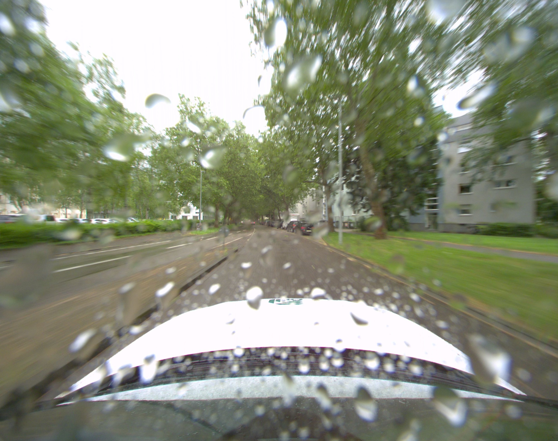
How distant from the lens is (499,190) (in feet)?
82.7

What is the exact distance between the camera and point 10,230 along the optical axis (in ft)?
35.5

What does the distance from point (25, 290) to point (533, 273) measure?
11766 mm

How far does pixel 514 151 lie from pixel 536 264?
28.2 metres

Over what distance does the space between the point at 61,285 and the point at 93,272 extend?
1.36 metres

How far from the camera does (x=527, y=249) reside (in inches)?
369

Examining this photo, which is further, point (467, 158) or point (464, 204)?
point (464, 204)

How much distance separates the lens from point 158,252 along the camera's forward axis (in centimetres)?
985

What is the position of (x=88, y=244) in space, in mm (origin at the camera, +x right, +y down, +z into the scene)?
(-12766, 1662, 13727)

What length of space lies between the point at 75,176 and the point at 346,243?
2068 centimetres

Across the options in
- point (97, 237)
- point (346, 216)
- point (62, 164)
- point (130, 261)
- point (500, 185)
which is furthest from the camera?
point (346, 216)

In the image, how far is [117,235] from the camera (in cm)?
1843

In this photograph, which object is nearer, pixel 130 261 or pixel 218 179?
pixel 130 261

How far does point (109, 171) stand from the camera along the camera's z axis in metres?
19.2

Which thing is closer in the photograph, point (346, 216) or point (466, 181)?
point (466, 181)

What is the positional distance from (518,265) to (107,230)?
24.3 meters

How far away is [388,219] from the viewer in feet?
79.5

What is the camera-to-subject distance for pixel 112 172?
1760 cm

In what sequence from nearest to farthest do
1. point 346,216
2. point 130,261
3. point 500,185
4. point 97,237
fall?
point 130,261 < point 97,237 < point 500,185 < point 346,216

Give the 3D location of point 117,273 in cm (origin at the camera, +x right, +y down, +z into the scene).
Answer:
(-474, 154, 599)

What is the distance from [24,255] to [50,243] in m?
3.77

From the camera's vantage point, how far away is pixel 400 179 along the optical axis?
20535 mm

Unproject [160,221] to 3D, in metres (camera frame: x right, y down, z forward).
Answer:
(-15.45, 0.31, 26.37)
